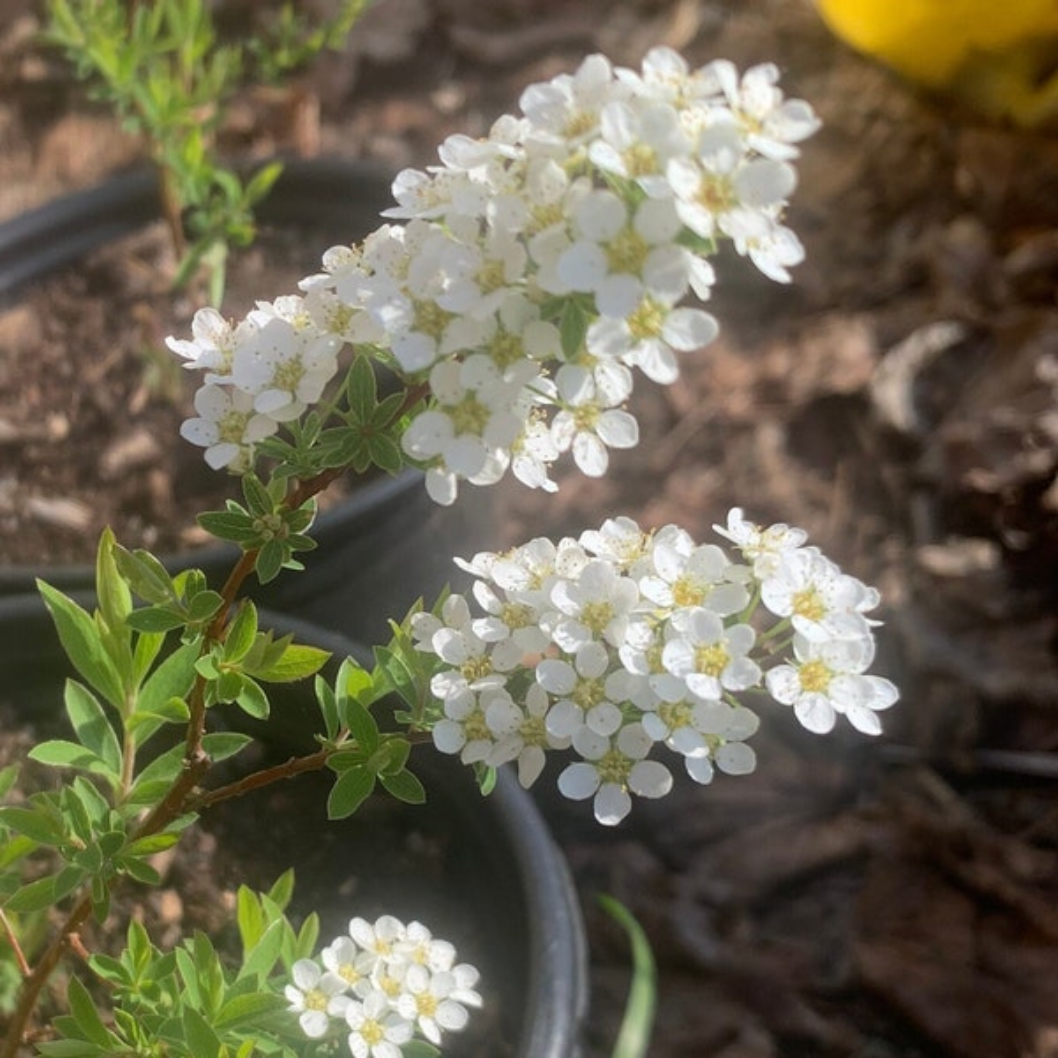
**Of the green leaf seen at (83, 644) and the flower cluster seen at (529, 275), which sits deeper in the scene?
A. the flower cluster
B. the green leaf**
B. the green leaf

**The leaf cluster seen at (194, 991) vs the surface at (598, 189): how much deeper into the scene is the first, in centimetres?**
2.5cm

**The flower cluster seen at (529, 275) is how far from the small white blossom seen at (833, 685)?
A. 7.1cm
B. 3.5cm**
B. 3.5cm

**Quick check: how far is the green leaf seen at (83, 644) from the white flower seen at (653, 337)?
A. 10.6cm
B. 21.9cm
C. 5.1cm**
C. 5.1cm

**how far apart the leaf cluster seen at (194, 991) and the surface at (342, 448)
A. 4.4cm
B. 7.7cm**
A. 4.4cm

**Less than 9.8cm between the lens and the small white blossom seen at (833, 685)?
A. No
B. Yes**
A. No

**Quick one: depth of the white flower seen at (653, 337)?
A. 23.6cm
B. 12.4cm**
B. 12.4cm

